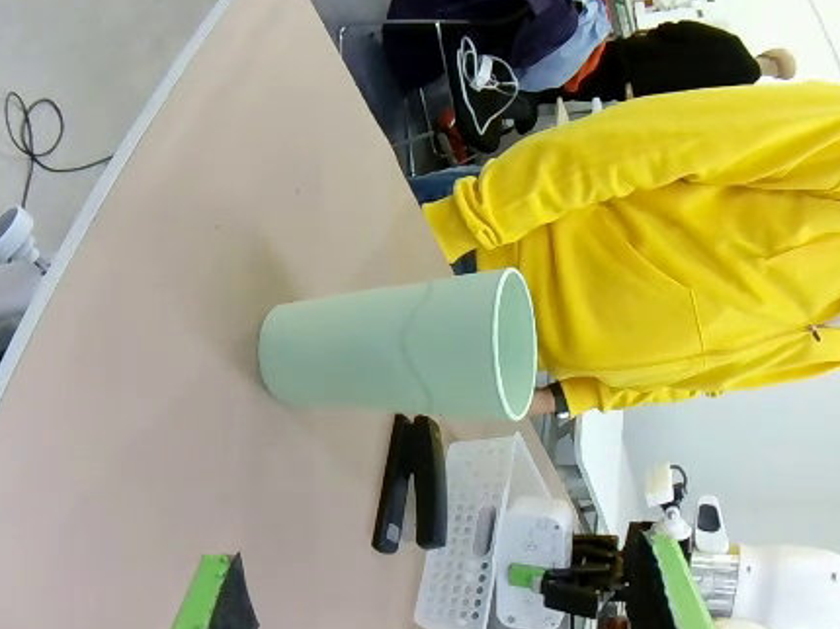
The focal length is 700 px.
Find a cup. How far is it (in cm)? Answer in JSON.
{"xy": [436, 346], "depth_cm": 37.9}
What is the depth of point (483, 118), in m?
2.201
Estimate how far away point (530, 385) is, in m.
0.433
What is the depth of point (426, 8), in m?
2.175
